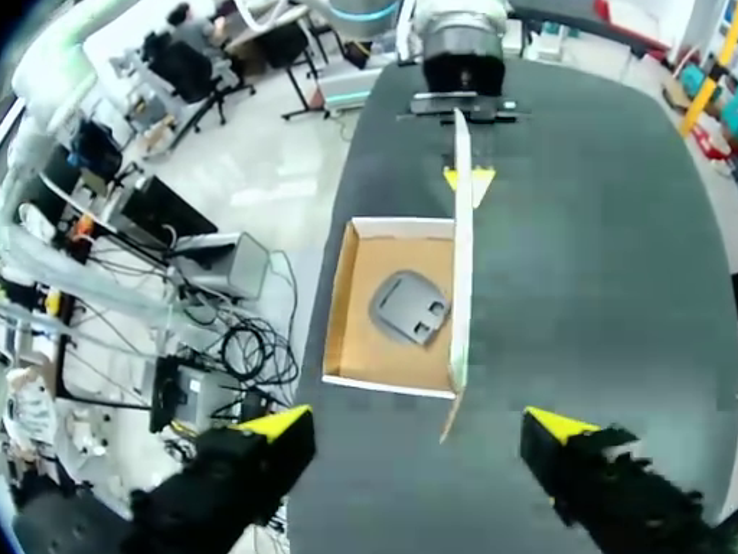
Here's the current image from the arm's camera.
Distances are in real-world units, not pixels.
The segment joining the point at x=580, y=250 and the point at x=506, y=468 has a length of 29.3cm.
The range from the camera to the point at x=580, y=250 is 32.9cm.
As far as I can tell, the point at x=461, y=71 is 19.7cm from the camera.
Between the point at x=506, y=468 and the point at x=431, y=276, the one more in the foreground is the point at x=506, y=468.
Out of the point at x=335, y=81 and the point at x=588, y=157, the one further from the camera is the point at x=335, y=81.
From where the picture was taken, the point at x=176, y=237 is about 120.8cm away.
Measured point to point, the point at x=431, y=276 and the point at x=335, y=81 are 153.8cm apart.
